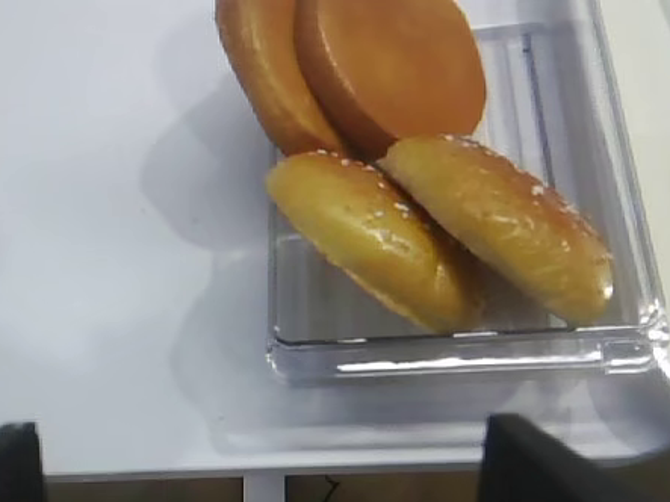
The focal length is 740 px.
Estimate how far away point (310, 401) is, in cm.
31.0
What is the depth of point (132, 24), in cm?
40.9
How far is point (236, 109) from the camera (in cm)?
37.4
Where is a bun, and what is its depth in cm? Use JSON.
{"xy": [338, 200], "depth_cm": 23.9}
